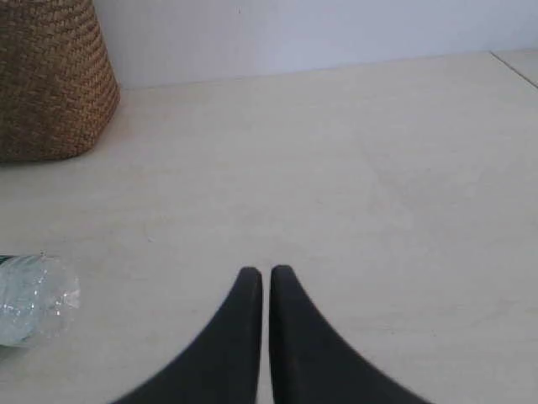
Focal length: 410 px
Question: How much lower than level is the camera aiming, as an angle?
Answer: Around 39°

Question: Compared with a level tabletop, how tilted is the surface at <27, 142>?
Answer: Around 80°

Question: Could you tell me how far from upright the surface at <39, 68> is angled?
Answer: Around 8°

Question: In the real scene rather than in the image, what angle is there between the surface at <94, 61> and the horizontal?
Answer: Around 83°

